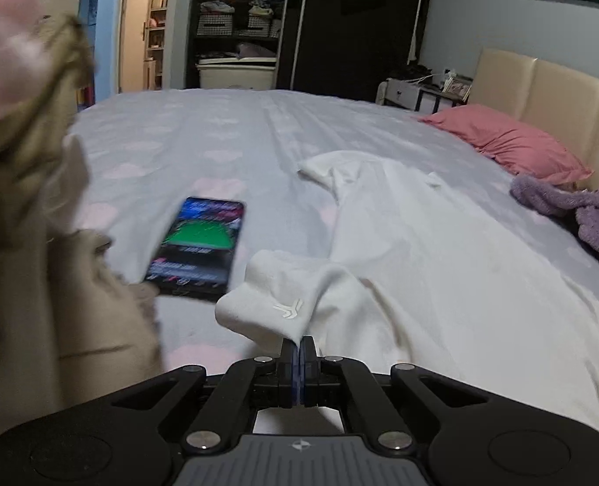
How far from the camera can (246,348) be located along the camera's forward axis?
22.5cm

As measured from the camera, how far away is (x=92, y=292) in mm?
116

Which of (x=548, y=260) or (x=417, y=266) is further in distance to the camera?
(x=548, y=260)

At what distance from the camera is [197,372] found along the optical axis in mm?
88

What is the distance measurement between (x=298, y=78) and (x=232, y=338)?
2427mm

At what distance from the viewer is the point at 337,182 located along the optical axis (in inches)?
18.21

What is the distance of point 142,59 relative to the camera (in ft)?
10.878

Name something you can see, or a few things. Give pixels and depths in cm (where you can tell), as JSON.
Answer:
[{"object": "white garment", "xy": [420, 254], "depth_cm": 35.3}, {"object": "blurred beige garment", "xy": [23, 236]}, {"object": "pink pillow", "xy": [504, 141], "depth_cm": 99.0}, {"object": "lit phone", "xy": [201, 248], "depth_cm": 30.4}]

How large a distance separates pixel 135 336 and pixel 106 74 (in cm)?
387.8

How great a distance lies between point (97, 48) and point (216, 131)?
3.354 metres

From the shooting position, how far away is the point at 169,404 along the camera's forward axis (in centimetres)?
6.7

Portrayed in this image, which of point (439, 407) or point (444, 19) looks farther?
point (444, 19)

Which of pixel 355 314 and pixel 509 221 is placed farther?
pixel 509 221

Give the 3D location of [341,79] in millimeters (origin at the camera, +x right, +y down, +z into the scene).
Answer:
(325, -1275, 2290)

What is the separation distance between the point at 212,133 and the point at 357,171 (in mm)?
379

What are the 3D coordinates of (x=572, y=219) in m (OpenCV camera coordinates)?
(0.641, -0.071, 0.568)

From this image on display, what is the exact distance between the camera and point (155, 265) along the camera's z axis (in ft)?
0.892

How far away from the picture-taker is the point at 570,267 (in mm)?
424
